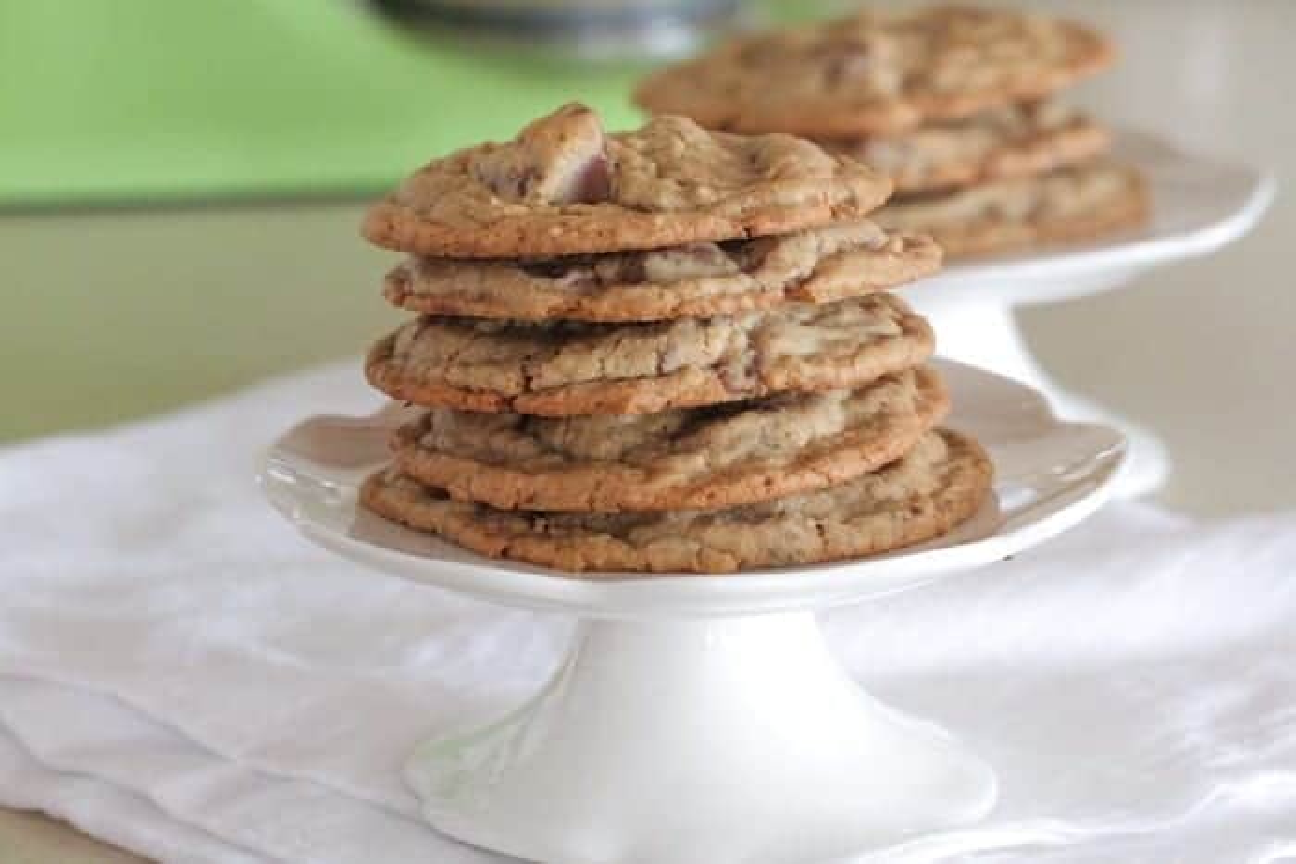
Judging from the image, how far is the cookie near (717, 531) from the stack of cookies near (661, 356)? Round it.
3 centimeters

What's the minimum gripper opening that fits around the stack of cookies near (661, 356)? Round it.
10 centimeters

Sanity check: how long is the cookie near (717, 531) really? Round it.
10 centimeters

